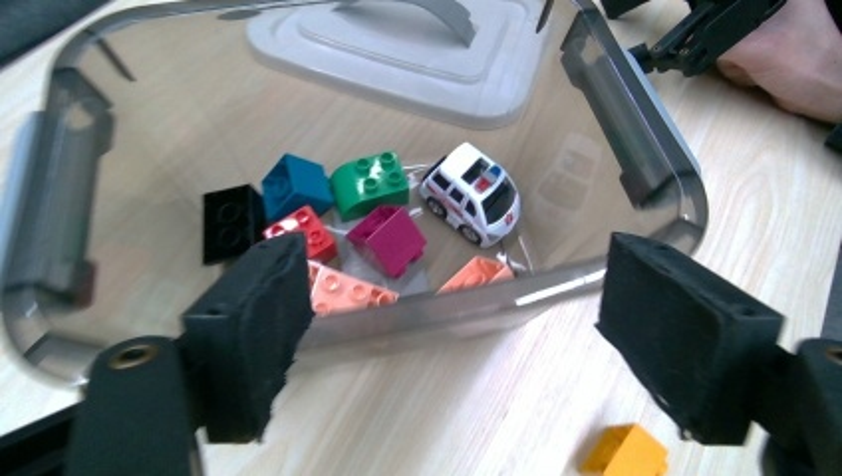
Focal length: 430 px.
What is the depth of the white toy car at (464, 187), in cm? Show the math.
Real span ≈ 6.5 cm
Edge pixels: (435, 164), (515, 227)
Apparent span = √((515 - 435)² + (227 - 164)²) = 102 px
Distance = focal length · real span / apparent span = 430 · 6.5 / 102 = 27.4 cm
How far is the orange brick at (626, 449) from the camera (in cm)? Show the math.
Real span ≈ 3.8 cm
Edge pixels: (590, 449), (666, 449)
Apparent span = 666 - 590 = 76 px
Distance = focal length · real span / apparent span = 430 · 3.8 / 76 = 21.5 cm
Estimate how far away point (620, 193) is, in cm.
19.5
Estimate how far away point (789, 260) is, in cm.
29.4
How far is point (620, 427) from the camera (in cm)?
22.4
